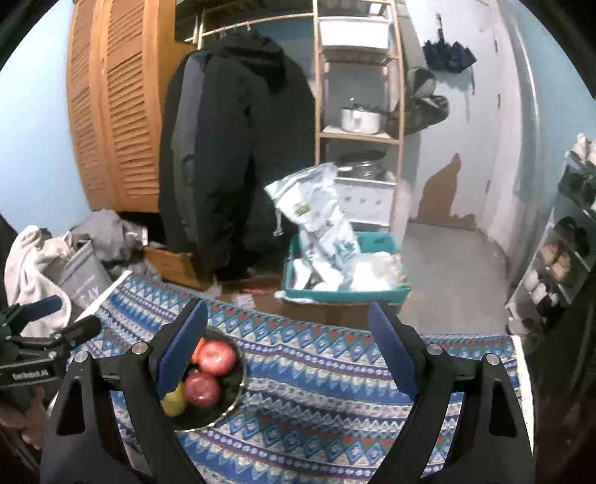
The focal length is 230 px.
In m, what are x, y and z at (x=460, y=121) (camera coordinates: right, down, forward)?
(1.166, -0.806, 1.074)

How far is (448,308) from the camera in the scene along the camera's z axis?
88.5 centimetres

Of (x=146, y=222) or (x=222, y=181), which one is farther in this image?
(x=146, y=222)

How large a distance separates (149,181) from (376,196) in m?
0.853

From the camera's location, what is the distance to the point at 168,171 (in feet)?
2.123

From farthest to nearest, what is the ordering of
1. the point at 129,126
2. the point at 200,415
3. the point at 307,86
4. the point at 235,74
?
the point at 307,86
the point at 129,126
the point at 235,74
the point at 200,415

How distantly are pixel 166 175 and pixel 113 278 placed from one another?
56.3 cm

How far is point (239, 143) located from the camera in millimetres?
583

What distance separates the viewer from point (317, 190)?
2.150ft

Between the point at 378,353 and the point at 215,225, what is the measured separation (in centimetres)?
54.6

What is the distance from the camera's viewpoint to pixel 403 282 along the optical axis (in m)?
0.558

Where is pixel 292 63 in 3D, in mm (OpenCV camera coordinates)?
(18, -722, 733)

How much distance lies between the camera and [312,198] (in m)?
0.644

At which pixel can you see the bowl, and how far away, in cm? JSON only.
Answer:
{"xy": [227, 406], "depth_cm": 29.6}

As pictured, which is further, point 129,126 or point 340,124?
point 340,124

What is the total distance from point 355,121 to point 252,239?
0.540m

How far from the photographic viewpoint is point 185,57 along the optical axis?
1.762 ft

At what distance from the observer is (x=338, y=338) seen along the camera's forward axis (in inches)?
16.85
